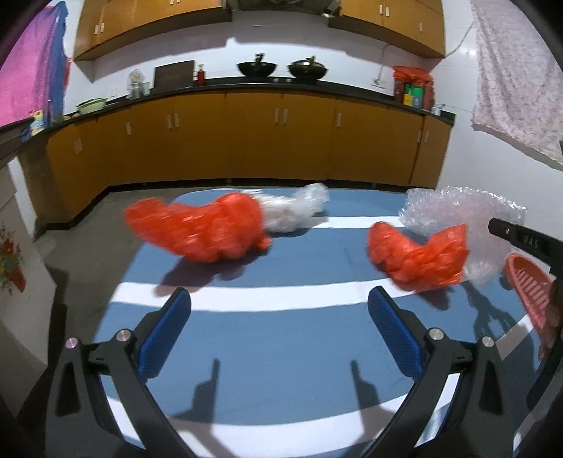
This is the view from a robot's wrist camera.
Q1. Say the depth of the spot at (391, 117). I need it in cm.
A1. Approximately 132.4 cm

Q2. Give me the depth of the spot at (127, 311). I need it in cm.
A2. Approximately 16.3 cm

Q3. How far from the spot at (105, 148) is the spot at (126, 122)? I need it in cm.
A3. Approximately 31.6 cm

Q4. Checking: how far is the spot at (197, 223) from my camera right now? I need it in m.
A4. Approximately 0.188 m

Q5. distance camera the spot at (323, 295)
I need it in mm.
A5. Approximately 203 mm

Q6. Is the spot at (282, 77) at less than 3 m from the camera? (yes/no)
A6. Yes

